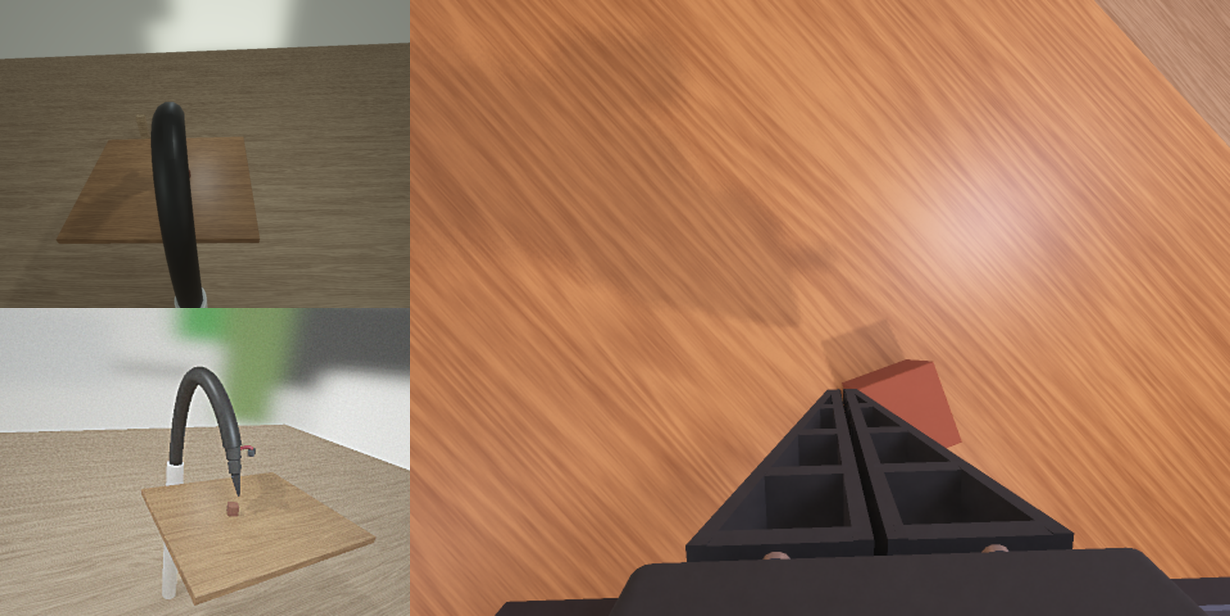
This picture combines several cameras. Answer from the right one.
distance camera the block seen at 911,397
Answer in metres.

The depth is 0.185 m.

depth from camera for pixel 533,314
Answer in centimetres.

Estimated at 20.7 cm.

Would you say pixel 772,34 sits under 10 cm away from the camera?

No

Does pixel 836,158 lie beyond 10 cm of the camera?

Yes

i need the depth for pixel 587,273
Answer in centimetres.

The depth is 21.2 cm.

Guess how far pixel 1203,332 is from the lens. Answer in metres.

I'd estimate 0.251 m.

